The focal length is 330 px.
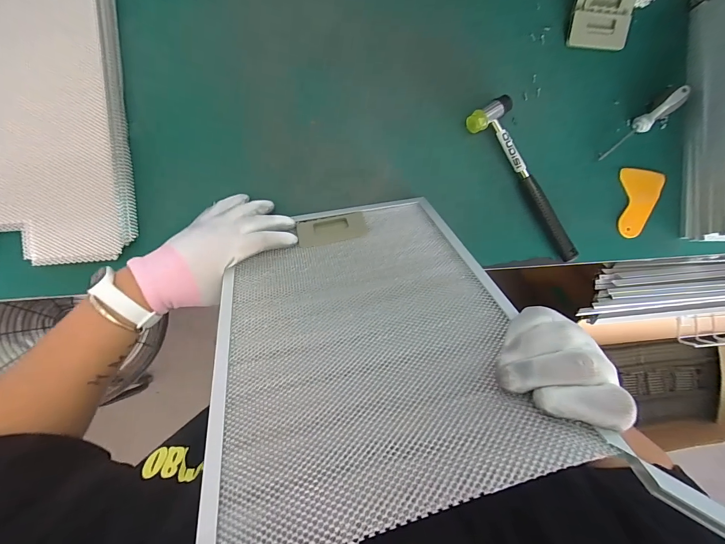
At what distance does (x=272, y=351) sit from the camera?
0.29 metres

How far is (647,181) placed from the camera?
0.48 meters

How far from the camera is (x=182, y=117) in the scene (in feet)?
1.31

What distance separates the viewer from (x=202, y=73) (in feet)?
1.32

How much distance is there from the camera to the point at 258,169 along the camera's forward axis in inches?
17.43

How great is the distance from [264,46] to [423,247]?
32.1 centimetres

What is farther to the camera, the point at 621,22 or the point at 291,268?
the point at 621,22

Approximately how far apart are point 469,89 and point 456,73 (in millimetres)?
27

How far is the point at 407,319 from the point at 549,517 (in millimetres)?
159

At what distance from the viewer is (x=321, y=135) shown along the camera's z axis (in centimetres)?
44.5

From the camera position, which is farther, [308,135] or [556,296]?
[556,296]

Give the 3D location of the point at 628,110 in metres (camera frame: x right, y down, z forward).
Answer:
(0.389, -0.236, 0.486)

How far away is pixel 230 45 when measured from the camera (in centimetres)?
40.6

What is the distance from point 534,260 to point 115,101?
577mm

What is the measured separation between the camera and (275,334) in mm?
300

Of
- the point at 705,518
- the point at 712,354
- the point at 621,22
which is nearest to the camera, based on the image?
the point at 705,518

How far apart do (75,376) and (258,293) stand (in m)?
0.17

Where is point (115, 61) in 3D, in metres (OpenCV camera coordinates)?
(-0.289, -0.247, 0.390)

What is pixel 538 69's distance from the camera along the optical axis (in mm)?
471

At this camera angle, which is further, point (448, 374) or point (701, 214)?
point (701, 214)

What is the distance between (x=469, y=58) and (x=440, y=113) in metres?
0.09

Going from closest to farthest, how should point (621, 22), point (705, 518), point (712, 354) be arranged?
point (705, 518)
point (621, 22)
point (712, 354)

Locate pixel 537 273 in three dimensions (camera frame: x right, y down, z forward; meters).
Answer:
(0.583, 0.005, 1.110)
